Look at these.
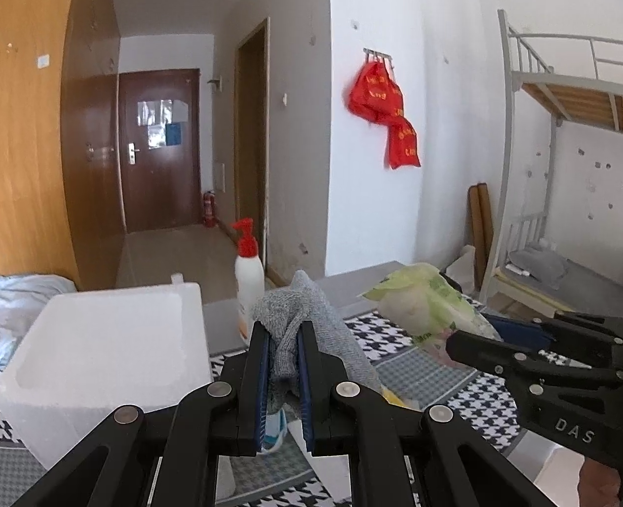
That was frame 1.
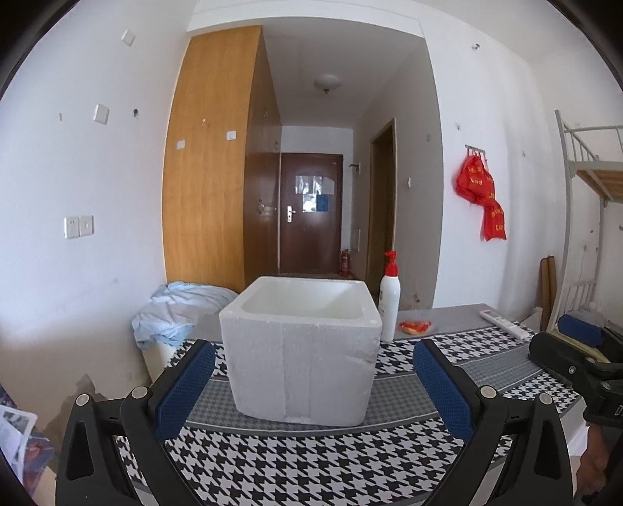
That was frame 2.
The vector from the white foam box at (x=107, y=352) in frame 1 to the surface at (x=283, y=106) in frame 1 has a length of 1.92 m.
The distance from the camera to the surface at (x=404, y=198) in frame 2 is 1.94 m.
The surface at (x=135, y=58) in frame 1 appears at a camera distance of 2.66 m.
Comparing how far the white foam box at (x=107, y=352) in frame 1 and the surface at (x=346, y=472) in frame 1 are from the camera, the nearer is the white foam box at (x=107, y=352) in frame 1.
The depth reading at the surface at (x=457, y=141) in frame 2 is 1.26 m.
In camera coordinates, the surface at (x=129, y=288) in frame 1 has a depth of 2.08 m.
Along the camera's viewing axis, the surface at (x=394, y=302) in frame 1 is 0.18 m out.
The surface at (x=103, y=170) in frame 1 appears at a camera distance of 2.01 m.
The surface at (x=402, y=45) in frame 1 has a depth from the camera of 1.45 m.
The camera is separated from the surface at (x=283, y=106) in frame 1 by 1.80 m.
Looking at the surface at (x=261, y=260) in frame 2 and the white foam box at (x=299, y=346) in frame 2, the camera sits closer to the white foam box at (x=299, y=346) in frame 2.
